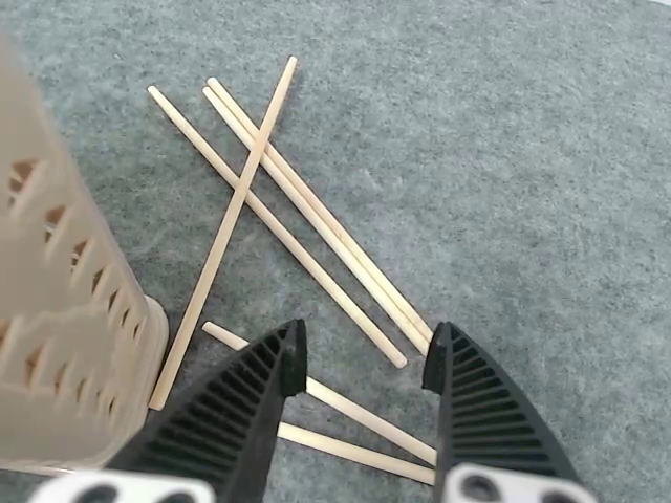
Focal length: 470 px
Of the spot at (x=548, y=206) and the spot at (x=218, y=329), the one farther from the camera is the spot at (x=548, y=206).
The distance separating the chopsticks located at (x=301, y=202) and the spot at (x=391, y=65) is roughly 12.6 centimeters.
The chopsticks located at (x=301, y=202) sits 24.2 centimeters from the camera.
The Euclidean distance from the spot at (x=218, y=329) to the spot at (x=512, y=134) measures 20.7 centimeters.
